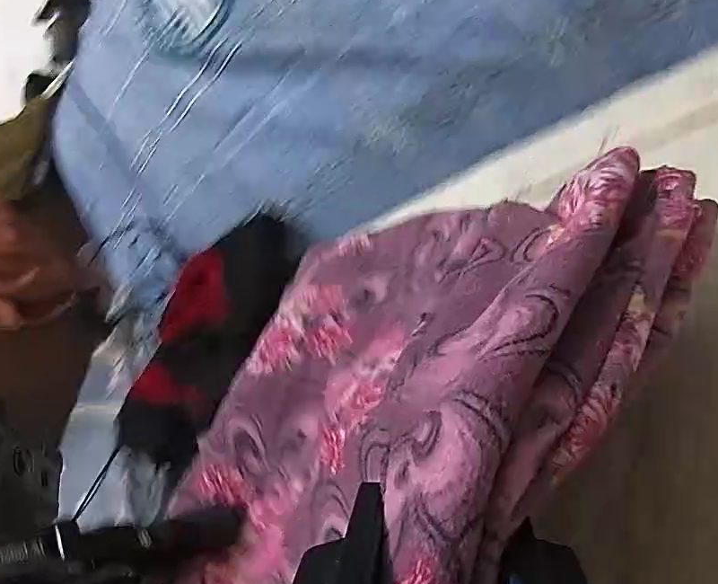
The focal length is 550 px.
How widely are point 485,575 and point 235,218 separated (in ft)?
1.722

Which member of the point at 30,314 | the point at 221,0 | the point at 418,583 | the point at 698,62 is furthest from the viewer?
the point at 30,314

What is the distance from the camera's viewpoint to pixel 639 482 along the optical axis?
15.3 centimetres

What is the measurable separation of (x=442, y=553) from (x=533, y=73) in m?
0.313

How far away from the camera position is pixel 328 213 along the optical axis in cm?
49.7

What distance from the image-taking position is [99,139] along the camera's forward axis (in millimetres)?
656

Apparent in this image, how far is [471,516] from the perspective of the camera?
3.44 inches

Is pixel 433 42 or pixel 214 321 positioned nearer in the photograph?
pixel 433 42

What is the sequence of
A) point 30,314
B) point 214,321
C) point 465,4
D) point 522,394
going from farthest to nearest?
point 30,314
point 214,321
point 465,4
point 522,394

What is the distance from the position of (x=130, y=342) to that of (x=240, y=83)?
1.495 feet

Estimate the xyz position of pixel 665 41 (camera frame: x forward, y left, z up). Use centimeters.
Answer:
(25.9, -16.9, 15.0)

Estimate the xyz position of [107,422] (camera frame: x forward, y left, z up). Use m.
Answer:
(0.695, 0.354, -0.171)

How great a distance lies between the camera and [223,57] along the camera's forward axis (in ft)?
1.496

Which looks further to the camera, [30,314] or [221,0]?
[30,314]

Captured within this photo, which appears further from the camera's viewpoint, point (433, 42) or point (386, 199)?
point (386, 199)

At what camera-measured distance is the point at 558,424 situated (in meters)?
0.104

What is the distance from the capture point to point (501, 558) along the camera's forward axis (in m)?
0.089

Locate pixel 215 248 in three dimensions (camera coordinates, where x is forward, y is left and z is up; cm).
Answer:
(57.9, 15.4, 4.8)

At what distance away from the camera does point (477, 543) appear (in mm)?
86

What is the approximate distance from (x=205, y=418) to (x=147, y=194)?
288 mm

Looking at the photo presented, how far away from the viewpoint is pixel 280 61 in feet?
1.390

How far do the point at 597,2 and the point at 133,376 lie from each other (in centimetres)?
68.4

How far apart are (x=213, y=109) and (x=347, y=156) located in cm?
15.8
